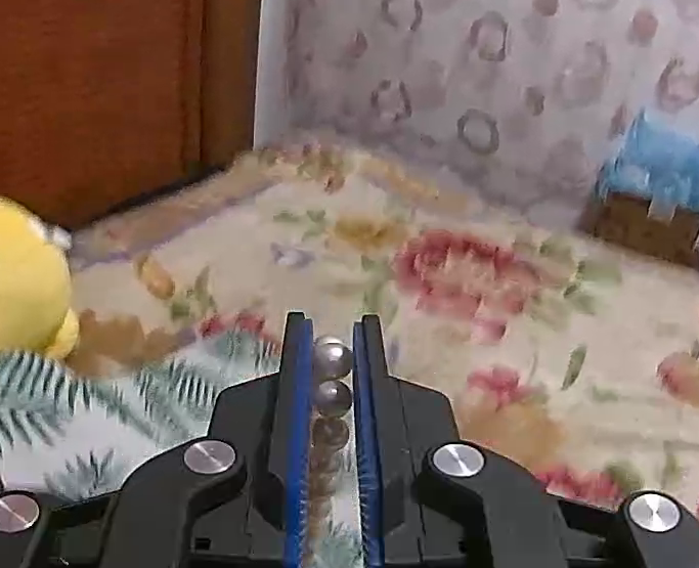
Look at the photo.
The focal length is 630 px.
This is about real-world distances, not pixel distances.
d(point 399,184, point 216,189):
0.41 meters.
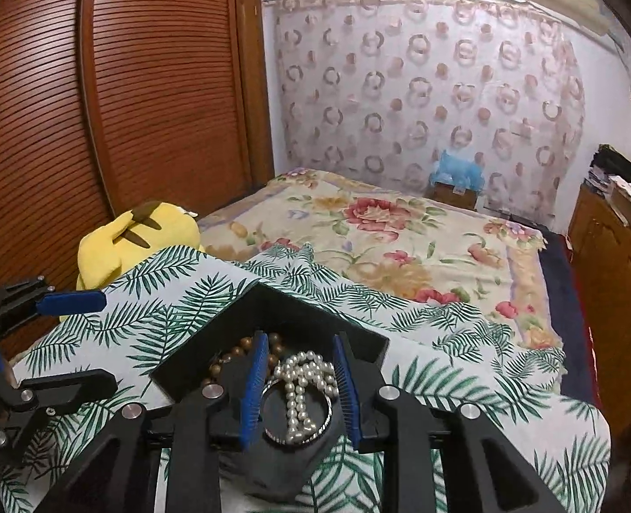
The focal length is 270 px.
d(point 392,152, point 164,273):
1.86 meters.
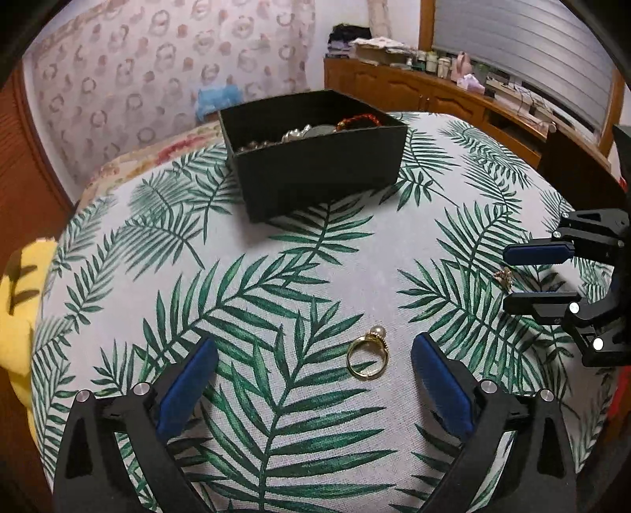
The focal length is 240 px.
d(point 261,241, point 341,70):
2.13 meters.
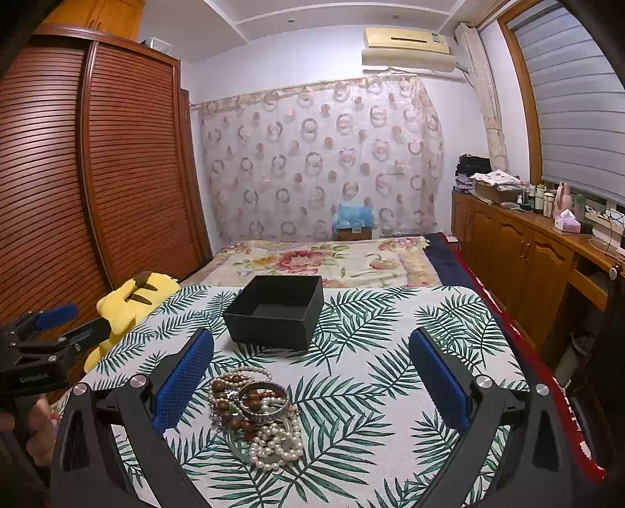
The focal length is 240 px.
d(point 241,208, point 338,169):
1.02 meters.
